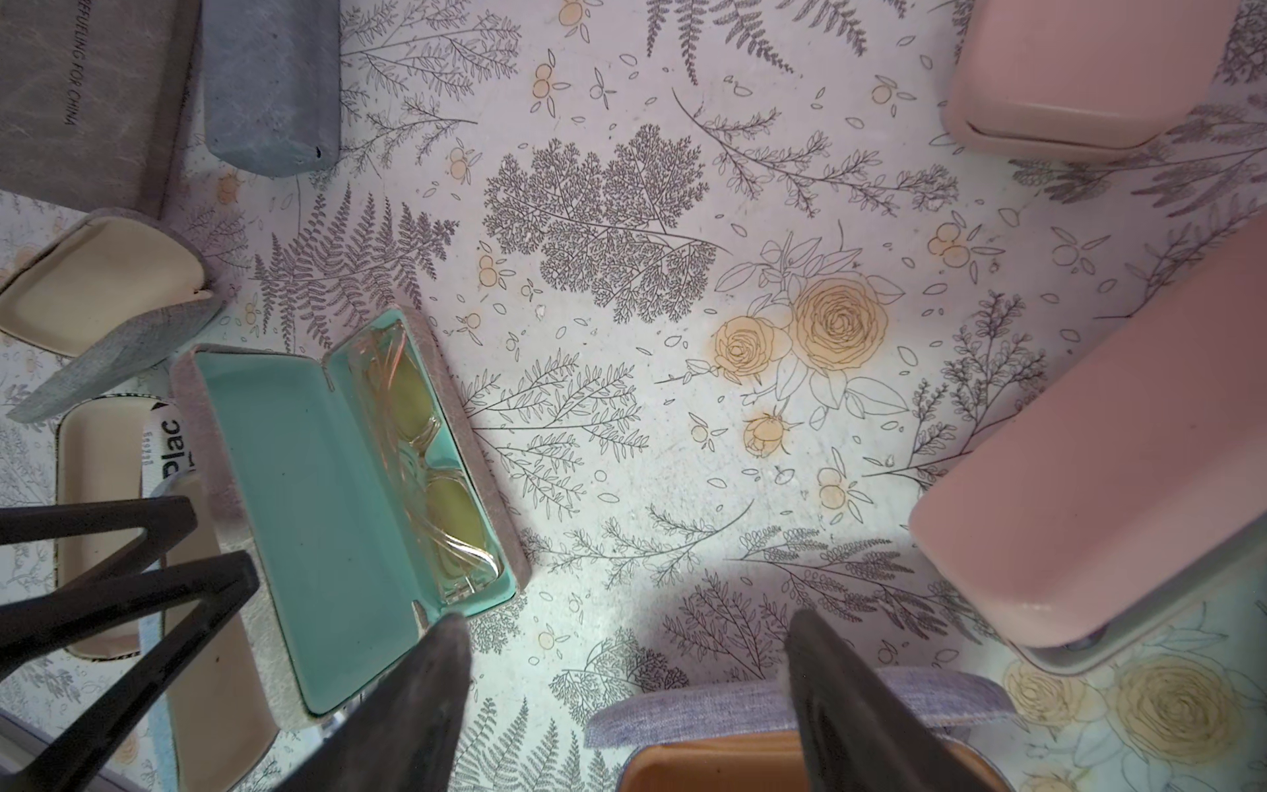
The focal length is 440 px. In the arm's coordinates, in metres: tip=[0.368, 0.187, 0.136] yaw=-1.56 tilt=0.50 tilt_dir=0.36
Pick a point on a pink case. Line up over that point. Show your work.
Pink case: at (1079, 78)
Spot straight below the gripper: (676, 503)
Error right in the image: about 0.156 m
Error up in the image: about 0.165 m
Image right, in the arm's axes = (cos(yaw), sin(yaw)) = (cos(-1.56), sin(-1.56)) = (0.011, -1.000)
Image up, in the arm's axes = (-sin(yaw), cos(yaw)) = (1.000, 0.011)
Move = error right * image right + error up * image up = 0.156 * (0.011, -1.000) + 0.165 * (1.000, 0.011) = (0.167, -0.154) m
Target = tip + move = (0.368, 0.187) + (0.167, -0.154) = (0.535, 0.033) m
Distance to move = sqrt(0.167^2 + (-0.154)^2) = 0.227 m
Lined up before the move (within 0.02 m)? 0.227 >= 0.02, so no
